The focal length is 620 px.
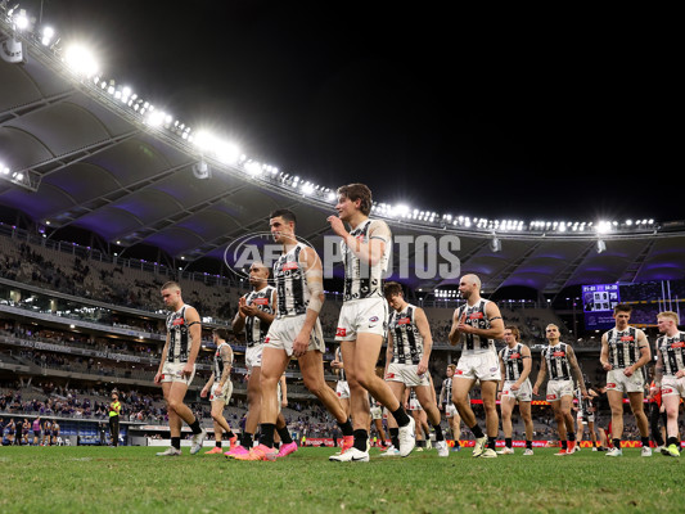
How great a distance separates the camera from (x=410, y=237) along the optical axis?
53170mm

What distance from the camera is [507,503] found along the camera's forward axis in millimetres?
3181

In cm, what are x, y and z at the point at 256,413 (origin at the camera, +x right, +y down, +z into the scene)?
(-126, 228, 905)

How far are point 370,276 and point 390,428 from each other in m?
4.52

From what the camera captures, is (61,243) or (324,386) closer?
(324,386)

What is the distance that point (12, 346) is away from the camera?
42.2 metres

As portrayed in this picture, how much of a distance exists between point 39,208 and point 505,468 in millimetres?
46025

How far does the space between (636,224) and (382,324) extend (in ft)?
168

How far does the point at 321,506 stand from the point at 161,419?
40.1 metres

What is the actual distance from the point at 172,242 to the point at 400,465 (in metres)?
49.0

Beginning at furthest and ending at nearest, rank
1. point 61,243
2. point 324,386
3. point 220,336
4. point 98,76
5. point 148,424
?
point 61,243 > point 148,424 > point 98,76 > point 220,336 > point 324,386

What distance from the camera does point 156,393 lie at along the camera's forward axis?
49.8 metres

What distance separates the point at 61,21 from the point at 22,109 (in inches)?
194

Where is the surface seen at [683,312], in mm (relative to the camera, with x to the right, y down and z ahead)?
(31581, 5184, 57309)

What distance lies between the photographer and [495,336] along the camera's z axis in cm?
897

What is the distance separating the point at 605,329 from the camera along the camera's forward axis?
5752 centimetres

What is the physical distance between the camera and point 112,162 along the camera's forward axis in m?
39.2

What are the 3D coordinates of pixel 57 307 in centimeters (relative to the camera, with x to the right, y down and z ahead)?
(-2057, 366, 4469)

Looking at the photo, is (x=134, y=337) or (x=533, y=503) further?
(x=134, y=337)

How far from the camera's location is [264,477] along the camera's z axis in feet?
14.8

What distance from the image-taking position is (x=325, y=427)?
45.4 metres

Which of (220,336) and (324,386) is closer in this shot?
(324,386)

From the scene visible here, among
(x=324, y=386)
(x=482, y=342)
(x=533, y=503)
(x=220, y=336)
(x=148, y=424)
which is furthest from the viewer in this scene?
(x=148, y=424)
